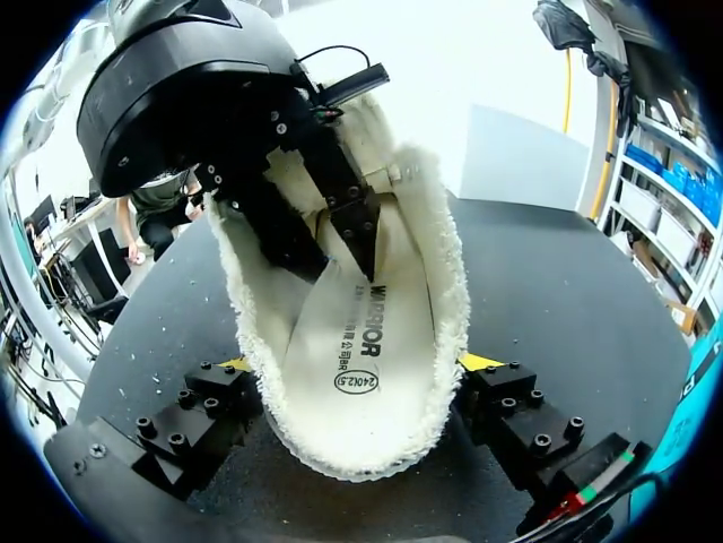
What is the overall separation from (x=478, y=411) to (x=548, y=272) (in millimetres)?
186

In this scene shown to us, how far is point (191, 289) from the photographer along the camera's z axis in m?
0.17

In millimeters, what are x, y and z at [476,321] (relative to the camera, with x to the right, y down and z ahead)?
(74, 34, 142)

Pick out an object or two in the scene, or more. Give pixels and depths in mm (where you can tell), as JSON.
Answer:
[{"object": "shoe", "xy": [446, 289]}, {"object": "white printed insole", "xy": [354, 339], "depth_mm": 108}]

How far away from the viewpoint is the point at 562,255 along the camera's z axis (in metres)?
0.20

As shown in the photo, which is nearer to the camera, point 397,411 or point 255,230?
point 397,411

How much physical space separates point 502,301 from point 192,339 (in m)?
0.22

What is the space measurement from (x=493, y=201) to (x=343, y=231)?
28.8 cm

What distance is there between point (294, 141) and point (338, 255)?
0.08 metres

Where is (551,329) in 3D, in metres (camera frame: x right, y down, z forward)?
(0.137, 0.044, 0.129)

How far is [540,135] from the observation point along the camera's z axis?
0.791ft

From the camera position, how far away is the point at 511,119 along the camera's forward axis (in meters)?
0.23

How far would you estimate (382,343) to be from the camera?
10.5 cm

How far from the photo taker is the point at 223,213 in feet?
0.37

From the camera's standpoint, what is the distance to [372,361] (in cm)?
9.7

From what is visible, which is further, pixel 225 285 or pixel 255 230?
pixel 225 285

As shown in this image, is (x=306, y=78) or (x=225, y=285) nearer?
(x=306, y=78)

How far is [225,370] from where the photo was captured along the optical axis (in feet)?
0.23
